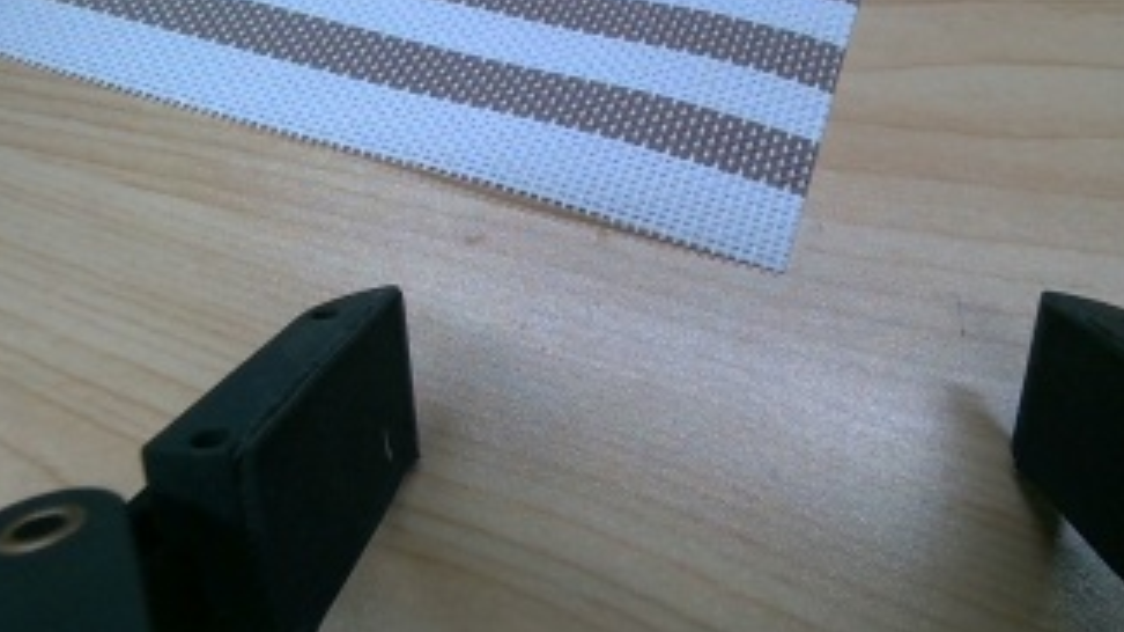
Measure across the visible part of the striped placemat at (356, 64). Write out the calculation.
Physical size ≈ 14.3 cm
Edge pixels: (36, 64), (837, 64)
Size in the image = 837 - 36 = 801 px
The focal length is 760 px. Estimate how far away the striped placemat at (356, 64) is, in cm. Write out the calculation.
Depth = focal length * physical size / size in the image = 760 * 14.3 / 801 = 13.6 cm
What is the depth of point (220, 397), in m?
0.06
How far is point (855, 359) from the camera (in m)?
0.11
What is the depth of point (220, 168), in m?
0.12
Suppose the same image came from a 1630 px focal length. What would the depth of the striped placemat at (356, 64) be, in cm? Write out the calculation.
Depth = focal length * physical size / size in the image = 1630 * 14.3 / 801 = 29.1 cm
